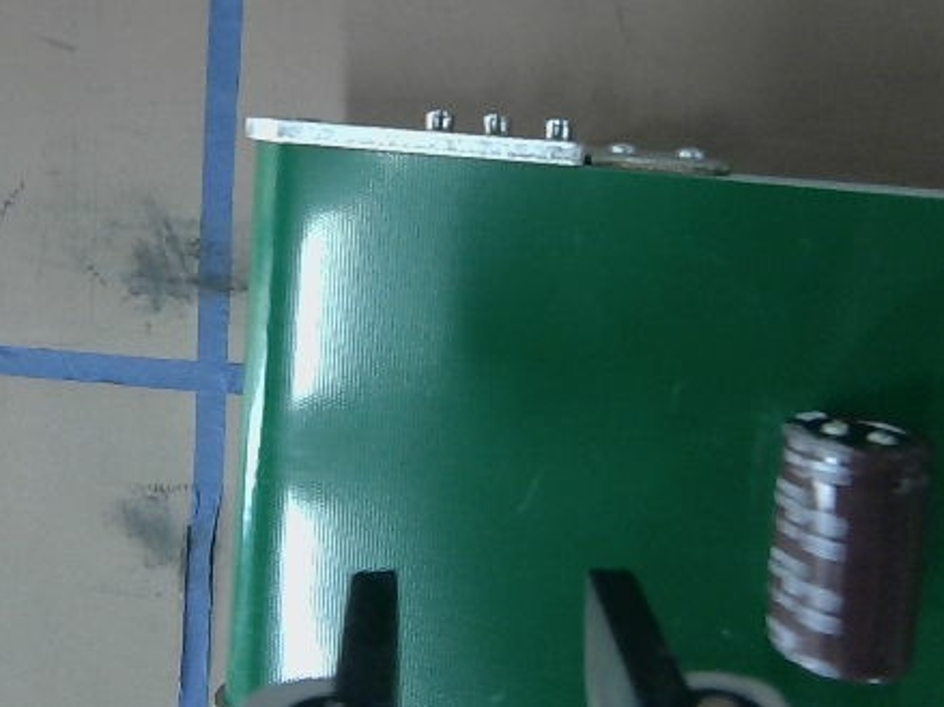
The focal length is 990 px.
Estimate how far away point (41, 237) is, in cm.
32.4
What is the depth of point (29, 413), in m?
0.333
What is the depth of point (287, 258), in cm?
24.1
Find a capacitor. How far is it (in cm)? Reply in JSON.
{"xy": [852, 486], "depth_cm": 21.3}
